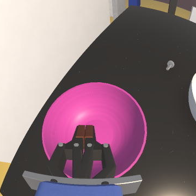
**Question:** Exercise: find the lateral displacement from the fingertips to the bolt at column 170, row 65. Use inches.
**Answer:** right by 8.2

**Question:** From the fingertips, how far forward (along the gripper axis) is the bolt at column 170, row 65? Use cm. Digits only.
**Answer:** 13.3

